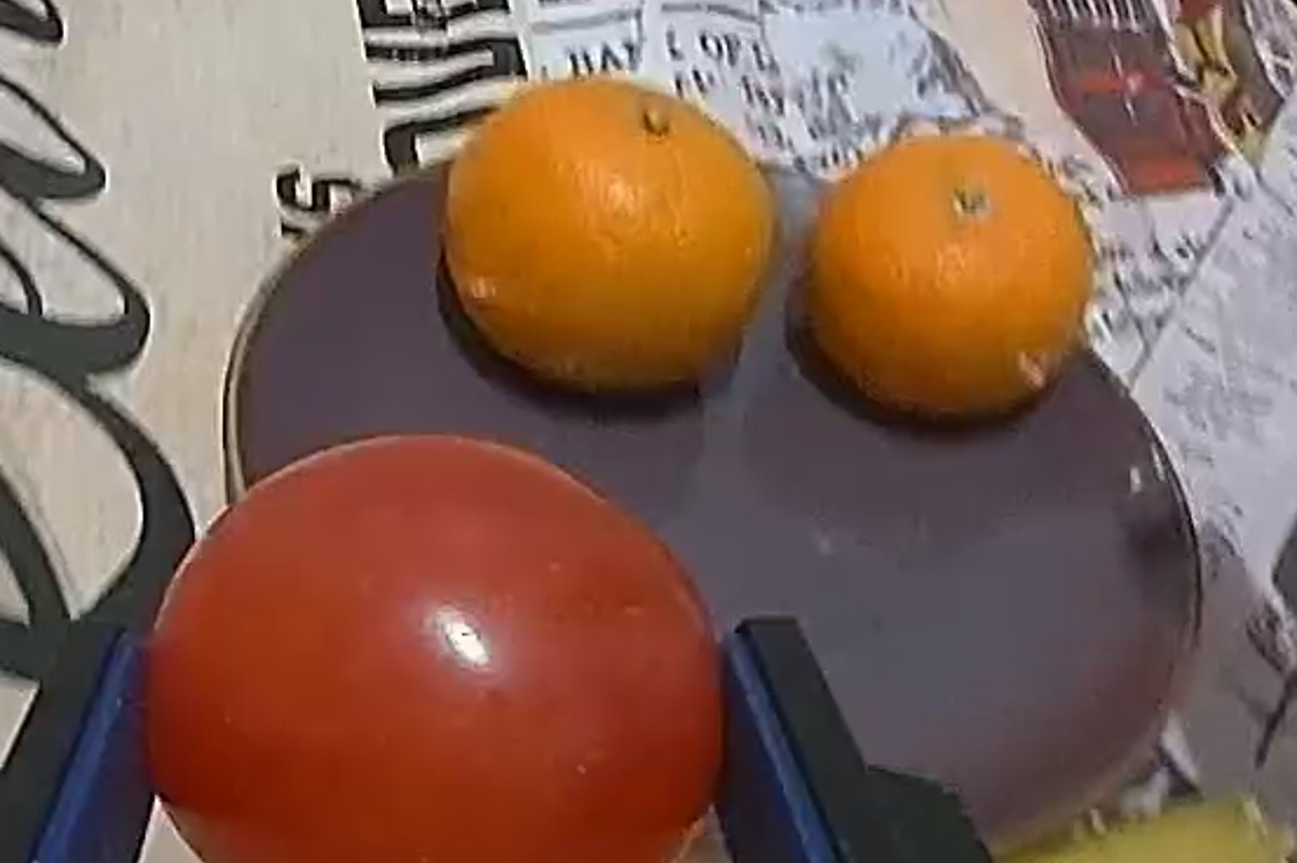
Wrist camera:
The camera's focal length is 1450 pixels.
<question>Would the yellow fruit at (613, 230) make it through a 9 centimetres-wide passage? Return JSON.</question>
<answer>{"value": true}</answer>
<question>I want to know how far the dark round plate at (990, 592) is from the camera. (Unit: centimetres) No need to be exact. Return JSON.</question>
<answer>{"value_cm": 27}</answer>
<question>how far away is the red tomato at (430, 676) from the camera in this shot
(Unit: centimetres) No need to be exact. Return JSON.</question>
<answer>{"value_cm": 10}</answer>
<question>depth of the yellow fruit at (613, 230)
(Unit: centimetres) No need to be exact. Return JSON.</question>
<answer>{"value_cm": 27}</answer>
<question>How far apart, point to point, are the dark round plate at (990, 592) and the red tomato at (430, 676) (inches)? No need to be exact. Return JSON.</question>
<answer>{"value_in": 8}</answer>
